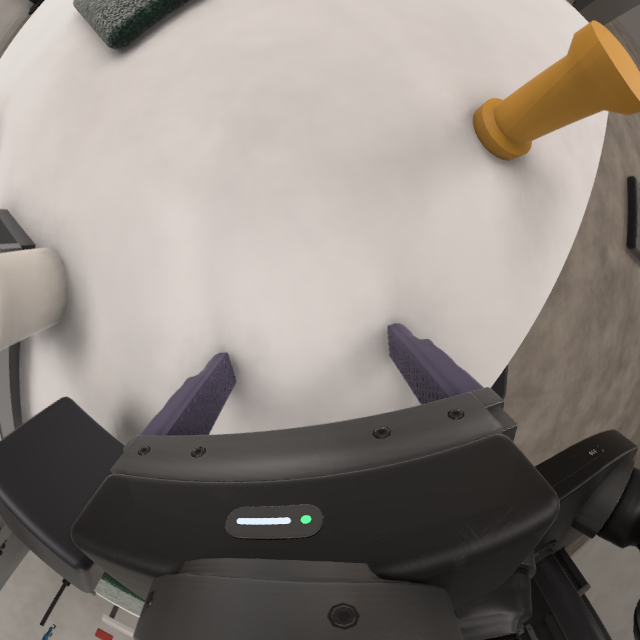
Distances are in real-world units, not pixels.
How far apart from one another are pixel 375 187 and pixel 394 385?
138 mm

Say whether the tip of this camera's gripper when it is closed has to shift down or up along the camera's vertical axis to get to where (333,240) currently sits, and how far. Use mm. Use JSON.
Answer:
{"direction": "up", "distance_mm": 74}

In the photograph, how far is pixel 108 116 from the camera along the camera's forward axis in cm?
13.7

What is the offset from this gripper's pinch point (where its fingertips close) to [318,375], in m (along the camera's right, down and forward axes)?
(0.007, 0.015, 0.004)

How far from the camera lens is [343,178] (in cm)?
15.9

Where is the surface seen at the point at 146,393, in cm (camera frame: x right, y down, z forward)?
(-14.5, 6.1, 19.1)

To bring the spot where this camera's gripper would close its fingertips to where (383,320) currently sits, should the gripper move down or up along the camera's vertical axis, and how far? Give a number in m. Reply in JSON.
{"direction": "up", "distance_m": 0.024}

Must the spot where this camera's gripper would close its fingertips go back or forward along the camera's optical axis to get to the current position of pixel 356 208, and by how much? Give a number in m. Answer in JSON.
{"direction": "back", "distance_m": 0.020}

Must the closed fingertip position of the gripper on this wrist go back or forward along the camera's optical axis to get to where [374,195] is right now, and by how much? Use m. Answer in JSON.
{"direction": "back", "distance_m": 0.022}

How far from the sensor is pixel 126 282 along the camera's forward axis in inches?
6.73

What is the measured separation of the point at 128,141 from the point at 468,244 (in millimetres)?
272

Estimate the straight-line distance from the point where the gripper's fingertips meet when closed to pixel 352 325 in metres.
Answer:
0.036

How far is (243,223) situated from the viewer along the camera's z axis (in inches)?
6.48

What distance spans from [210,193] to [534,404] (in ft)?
5.451

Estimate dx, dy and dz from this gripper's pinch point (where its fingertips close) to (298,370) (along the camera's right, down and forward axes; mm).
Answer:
(-7, 11, 3)

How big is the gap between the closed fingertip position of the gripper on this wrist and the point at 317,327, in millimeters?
20

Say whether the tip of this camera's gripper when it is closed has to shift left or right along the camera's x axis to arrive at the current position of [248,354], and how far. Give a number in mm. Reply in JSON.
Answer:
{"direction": "left", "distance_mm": 42}

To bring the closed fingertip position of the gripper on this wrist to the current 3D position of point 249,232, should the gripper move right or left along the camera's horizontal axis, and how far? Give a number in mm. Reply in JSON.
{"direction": "left", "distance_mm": 38}

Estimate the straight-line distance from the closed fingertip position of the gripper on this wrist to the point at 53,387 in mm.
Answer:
291

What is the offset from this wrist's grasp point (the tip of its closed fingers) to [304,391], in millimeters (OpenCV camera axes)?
(-3, 27, 7)
